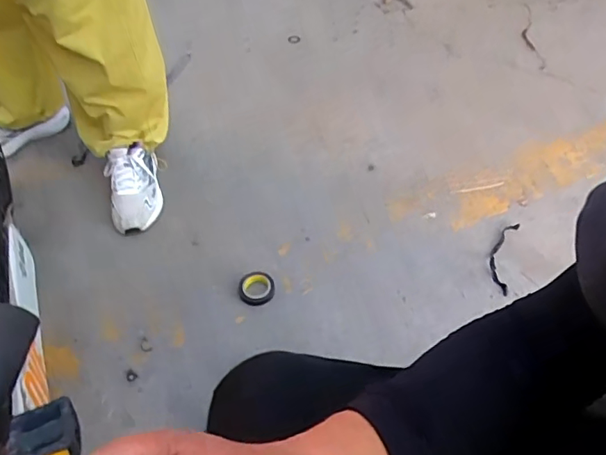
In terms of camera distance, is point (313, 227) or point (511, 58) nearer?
point (313, 227)

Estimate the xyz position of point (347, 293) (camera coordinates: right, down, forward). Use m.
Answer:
(0.085, 0.128, 0.997)

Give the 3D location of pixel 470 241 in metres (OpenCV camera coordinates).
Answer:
(0.345, 0.029, 1.065)

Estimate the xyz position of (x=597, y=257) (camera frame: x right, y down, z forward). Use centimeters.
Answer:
(18.2, 1.8, 32.0)

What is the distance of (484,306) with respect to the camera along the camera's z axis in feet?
3.147

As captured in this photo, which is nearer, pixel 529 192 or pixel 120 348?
pixel 120 348

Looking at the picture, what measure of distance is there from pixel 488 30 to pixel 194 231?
1105mm

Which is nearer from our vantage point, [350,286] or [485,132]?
[350,286]

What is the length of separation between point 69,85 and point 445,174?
813 millimetres

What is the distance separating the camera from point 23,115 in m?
1.204

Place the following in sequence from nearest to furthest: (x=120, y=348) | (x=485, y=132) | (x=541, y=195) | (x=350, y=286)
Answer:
(x=120, y=348), (x=350, y=286), (x=541, y=195), (x=485, y=132)

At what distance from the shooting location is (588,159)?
4.046ft

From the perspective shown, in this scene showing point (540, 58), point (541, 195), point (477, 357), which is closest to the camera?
point (477, 357)

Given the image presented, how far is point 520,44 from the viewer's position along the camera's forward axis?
158.2 cm

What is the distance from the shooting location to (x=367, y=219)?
1111 millimetres

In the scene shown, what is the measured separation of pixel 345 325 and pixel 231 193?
1.283 ft

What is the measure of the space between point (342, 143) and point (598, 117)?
0.667 metres

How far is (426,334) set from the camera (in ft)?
3.059

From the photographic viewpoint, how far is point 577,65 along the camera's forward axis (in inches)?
60.41

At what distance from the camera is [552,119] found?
1425 mm

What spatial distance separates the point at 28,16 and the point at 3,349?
640 mm

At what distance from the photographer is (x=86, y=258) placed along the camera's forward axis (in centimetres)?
101.4

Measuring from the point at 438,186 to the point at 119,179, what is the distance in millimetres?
697
